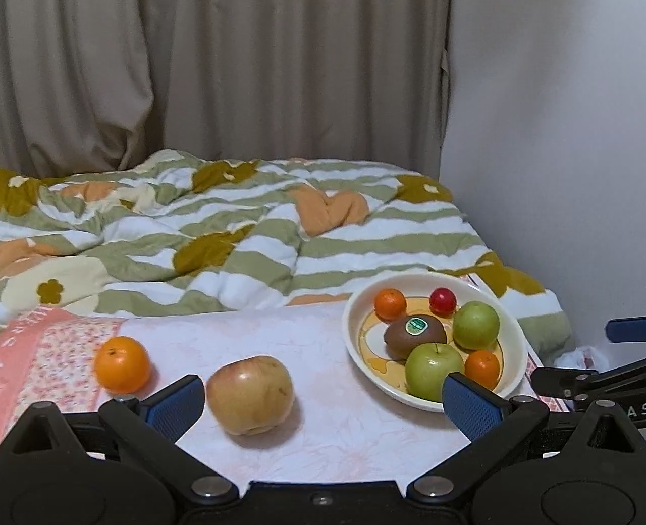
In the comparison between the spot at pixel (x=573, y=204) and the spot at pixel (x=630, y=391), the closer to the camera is the spot at pixel (x=630, y=391).
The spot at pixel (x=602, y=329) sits 69.2 centimetres from the camera.
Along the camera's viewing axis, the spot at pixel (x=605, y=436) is 7.5 centimetres out.
